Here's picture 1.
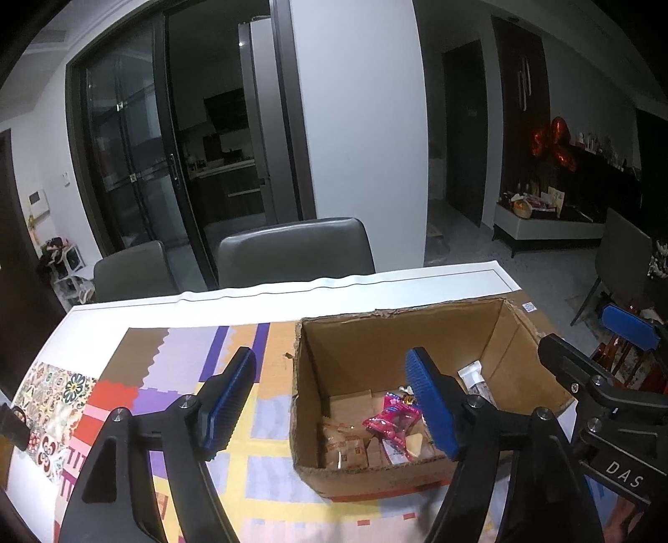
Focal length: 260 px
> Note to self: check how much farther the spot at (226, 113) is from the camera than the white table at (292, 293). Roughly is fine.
2.06 metres.
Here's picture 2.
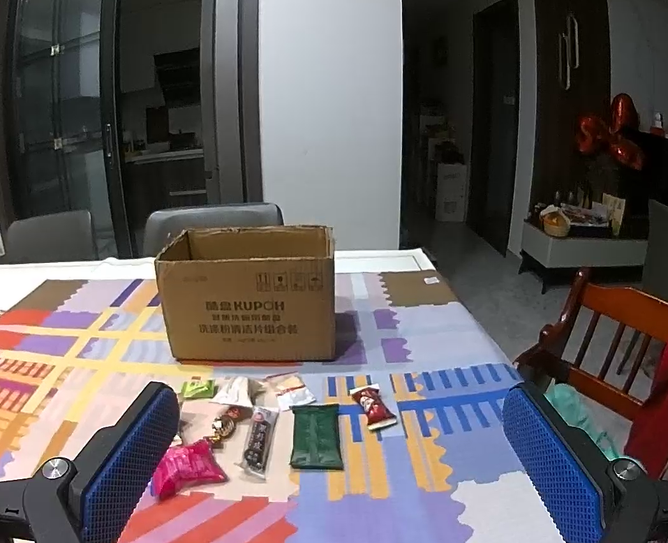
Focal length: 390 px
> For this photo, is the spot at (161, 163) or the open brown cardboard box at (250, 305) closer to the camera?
The open brown cardboard box at (250, 305).
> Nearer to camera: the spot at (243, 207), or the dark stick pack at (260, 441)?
The dark stick pack at (260, 441).
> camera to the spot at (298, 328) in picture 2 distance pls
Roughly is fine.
0.51 metres.
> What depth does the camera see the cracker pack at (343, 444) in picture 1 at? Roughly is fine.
0.22 metres.
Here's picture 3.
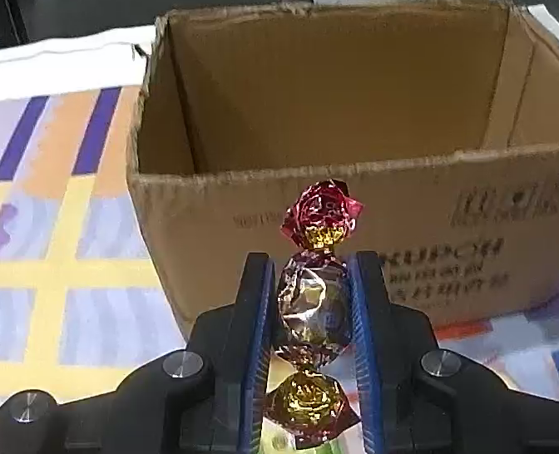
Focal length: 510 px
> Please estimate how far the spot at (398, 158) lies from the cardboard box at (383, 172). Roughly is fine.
0.20 metres.
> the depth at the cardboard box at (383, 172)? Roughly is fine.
0.19 metres.
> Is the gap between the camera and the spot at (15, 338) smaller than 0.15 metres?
Nope.
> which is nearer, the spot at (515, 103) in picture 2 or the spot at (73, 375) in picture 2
The spot at (73, 375) in picture 2.
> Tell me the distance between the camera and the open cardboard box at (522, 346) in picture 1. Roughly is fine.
0.21 metres.
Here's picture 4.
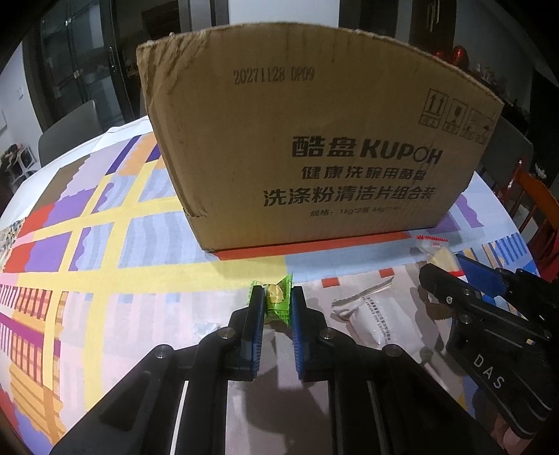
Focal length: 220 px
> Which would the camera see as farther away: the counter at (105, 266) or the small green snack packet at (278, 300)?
The counter.
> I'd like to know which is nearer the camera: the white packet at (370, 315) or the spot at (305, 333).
The spot at (305, 333).
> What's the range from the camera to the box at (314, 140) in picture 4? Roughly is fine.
0.10 metres.
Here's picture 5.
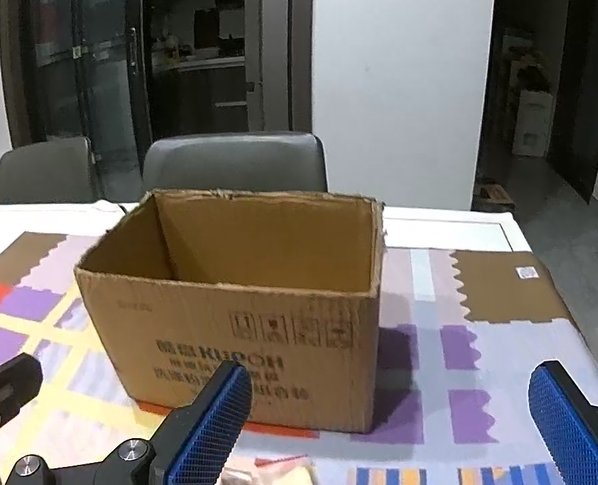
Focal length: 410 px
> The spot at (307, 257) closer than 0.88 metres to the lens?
Yep.
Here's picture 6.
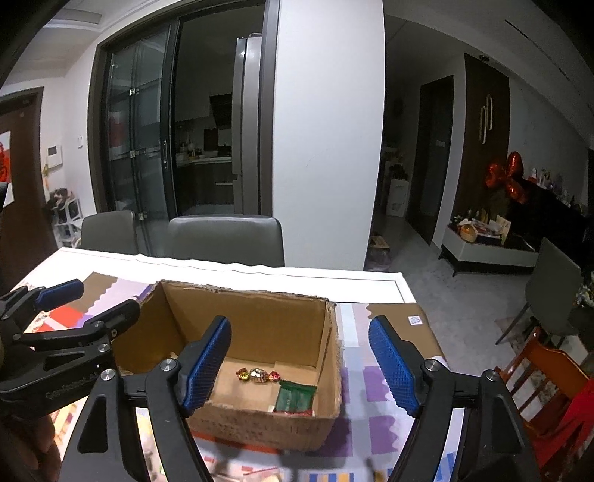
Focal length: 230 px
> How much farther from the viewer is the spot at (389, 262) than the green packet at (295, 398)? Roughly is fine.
1.37 metres.
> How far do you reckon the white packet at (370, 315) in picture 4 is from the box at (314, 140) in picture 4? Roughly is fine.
0.10 metres.
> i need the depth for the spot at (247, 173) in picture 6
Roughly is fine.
1.44 metres.
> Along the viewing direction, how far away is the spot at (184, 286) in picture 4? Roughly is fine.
0.15 metres.
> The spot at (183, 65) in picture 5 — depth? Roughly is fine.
3.33 metres.
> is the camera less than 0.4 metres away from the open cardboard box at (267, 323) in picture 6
Yep.
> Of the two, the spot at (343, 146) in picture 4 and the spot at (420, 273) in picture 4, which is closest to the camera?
The spot at (343, 146) in picture 4.
